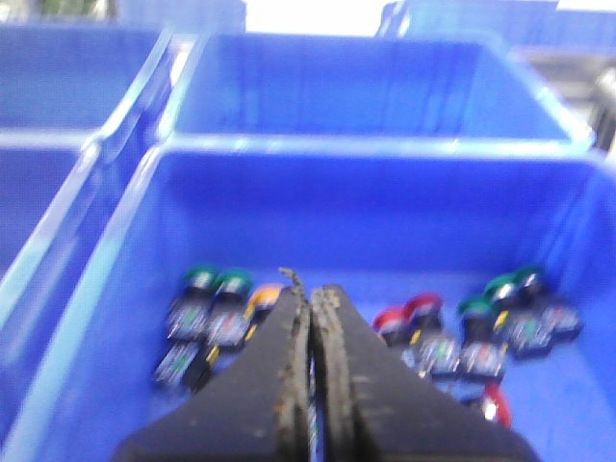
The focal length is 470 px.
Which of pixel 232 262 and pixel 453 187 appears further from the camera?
pixel 232 262

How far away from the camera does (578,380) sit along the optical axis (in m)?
0.439

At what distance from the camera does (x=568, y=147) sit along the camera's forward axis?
45.8 cm

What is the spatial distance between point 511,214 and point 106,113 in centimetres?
58.5

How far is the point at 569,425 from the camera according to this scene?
0.404 m

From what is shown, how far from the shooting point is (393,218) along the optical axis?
18.80 inches

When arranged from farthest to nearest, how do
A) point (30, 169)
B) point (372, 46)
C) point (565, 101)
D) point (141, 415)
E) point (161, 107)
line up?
1. point (565, 101)
2. point (372, 46)
3. point (161, 107)
4. point (30, 169)
5. point (141, 415)

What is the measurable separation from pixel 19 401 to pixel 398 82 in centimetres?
61.7

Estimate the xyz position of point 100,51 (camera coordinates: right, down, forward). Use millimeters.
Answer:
(-294, -225, 675)

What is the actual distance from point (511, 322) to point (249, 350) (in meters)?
0.429

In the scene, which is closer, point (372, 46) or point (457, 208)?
point (457, 208)

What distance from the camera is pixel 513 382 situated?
0.435 meters

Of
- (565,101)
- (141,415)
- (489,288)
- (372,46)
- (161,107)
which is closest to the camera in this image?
(141,415)

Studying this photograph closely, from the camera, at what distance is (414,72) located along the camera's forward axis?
0.714 meters

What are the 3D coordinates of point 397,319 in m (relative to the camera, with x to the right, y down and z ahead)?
(0.083, 0.101, 0.444)

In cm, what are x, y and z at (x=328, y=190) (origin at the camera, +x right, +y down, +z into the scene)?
(1.9, -2.0, 45.4)

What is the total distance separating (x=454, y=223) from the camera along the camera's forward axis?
48.5 centimetres

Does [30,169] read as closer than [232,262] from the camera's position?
Yes

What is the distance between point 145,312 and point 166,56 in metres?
0.371

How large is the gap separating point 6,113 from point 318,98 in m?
0.468

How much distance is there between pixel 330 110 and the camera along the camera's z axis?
2.424 ft

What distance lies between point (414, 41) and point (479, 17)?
0.652m

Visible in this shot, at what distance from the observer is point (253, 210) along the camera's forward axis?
46.5 centimetres
